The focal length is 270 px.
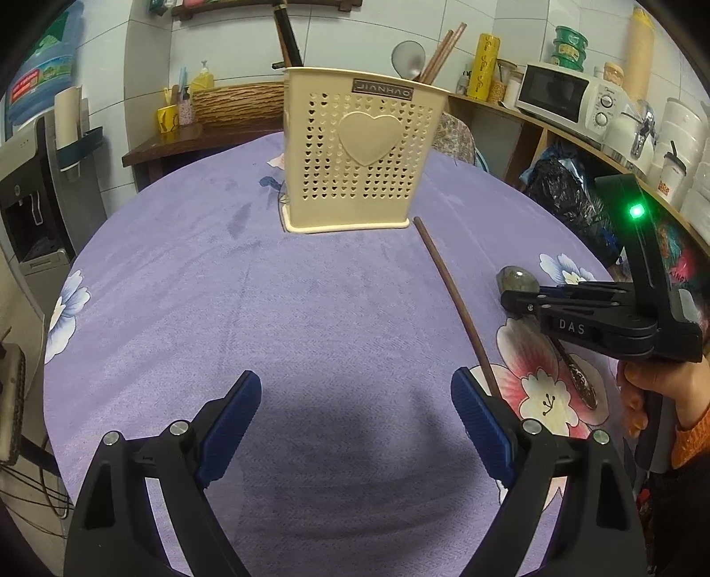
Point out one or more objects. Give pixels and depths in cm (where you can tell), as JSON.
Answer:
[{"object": "microwave", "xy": [559, 93]}, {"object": "spoon bowl", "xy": [408, 58]}, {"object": "cream plastic utensil holder", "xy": [360, 151], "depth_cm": 20.8}, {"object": "purple flowered tablecloth", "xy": [222, 289], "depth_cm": 18.9}, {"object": "metal spoon", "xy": [517, 280], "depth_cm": 21.9}, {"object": "water dispenser", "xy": [27, 200]}]

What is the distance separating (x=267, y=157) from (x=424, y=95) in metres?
0.303

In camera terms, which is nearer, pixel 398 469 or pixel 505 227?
pixel 398 469

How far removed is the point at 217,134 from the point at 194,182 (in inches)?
17.19

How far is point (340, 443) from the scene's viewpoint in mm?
128

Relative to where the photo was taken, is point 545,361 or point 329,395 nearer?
point 329,395

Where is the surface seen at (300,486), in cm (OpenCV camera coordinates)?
(-2.7, 9.2, 10.9)

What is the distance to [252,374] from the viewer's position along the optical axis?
104mm

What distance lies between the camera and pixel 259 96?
57.4 centimetres

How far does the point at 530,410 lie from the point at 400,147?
0.239 meters

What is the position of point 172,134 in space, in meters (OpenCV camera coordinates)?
(-0.619, -0.551, 0.639)

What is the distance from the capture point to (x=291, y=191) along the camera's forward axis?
0.223m

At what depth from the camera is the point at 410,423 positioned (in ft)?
0.461

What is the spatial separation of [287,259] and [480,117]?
1405 millimetres

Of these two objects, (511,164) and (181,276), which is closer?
(181,276)

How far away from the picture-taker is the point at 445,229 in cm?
29.8

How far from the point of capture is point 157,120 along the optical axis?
65.8 centimetres

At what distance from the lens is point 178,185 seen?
0.309 meters
